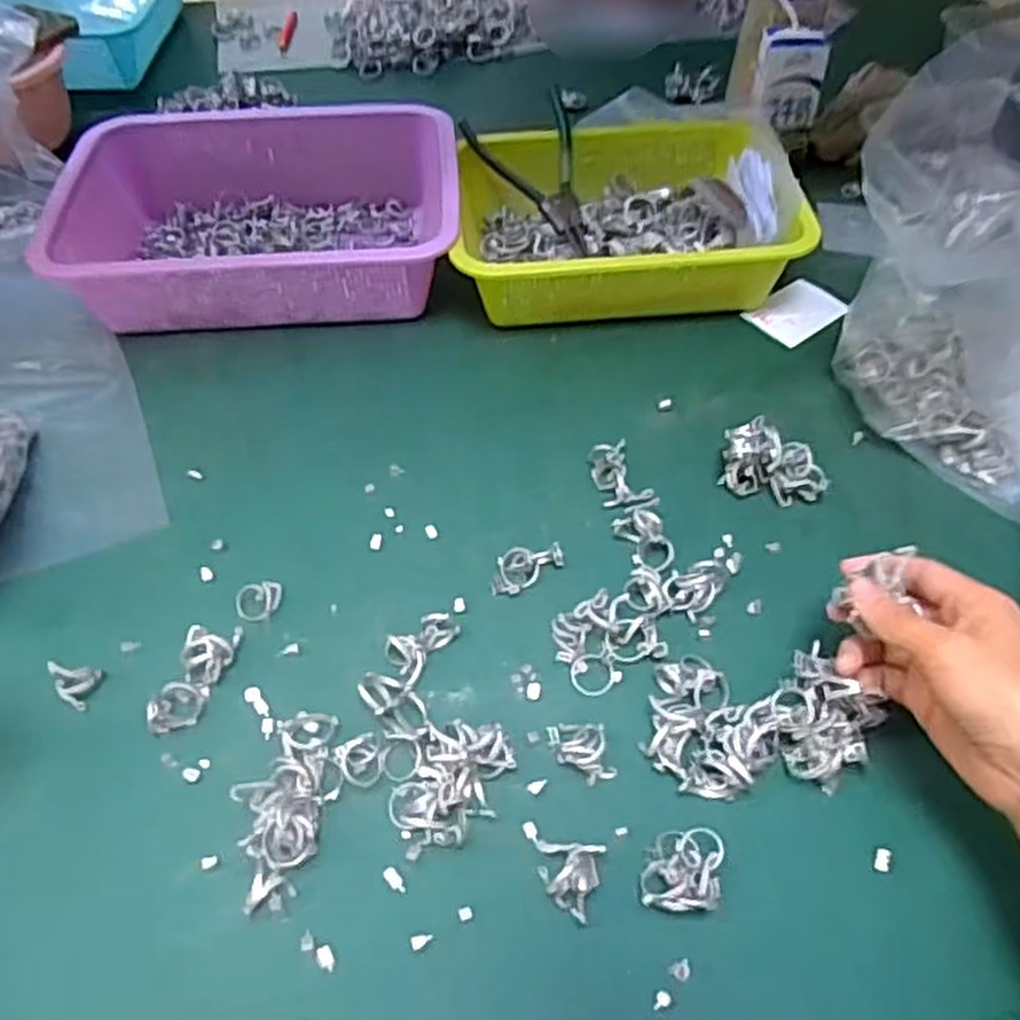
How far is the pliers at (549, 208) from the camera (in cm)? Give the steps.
Edge pixels: (460, 121), (587, 255)
Physical size across the line of sight ≈ 14.9 cm
Size in pixels = sqrt((587 - 460)^2 + (255 - 121)^2) = 185 px
Focal length ≈ 870 px
Depth = focal length * physical size / size in pixels = 870 * 14.9 / 185 = 70.1 cm
